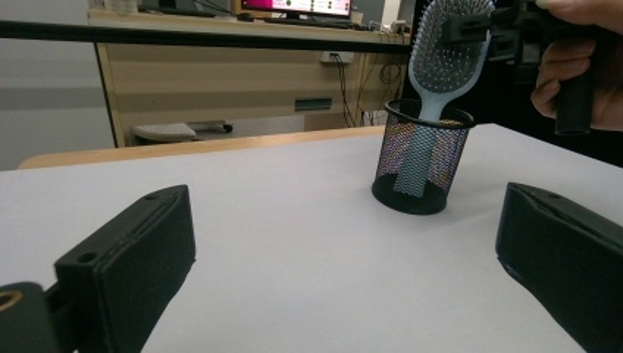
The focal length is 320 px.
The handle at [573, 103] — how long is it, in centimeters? 5.0 cm
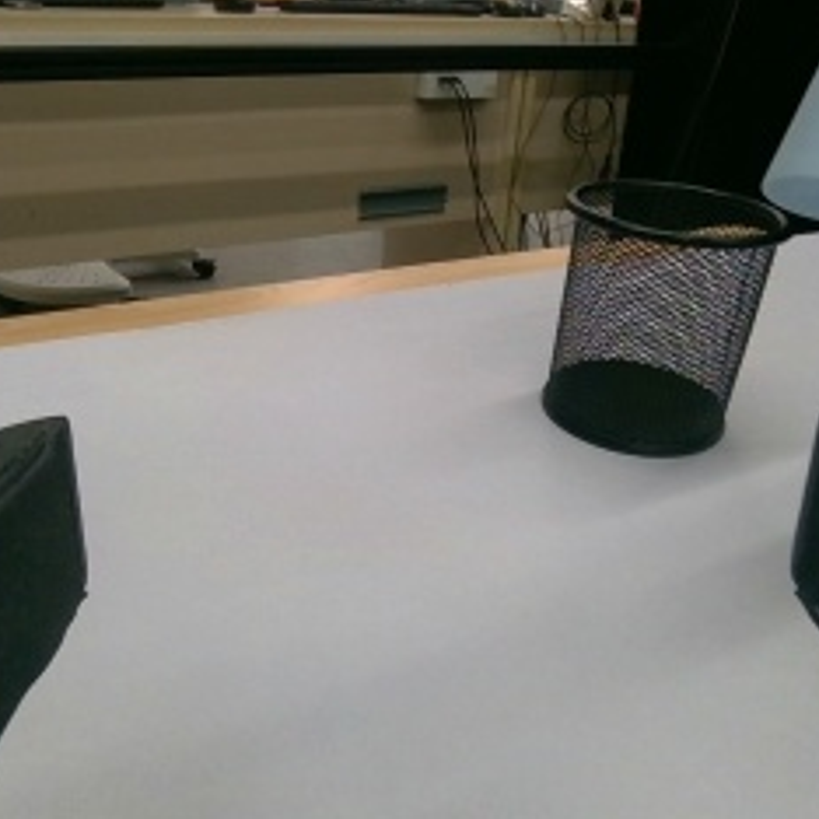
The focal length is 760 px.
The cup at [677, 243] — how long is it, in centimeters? 12.3 cm
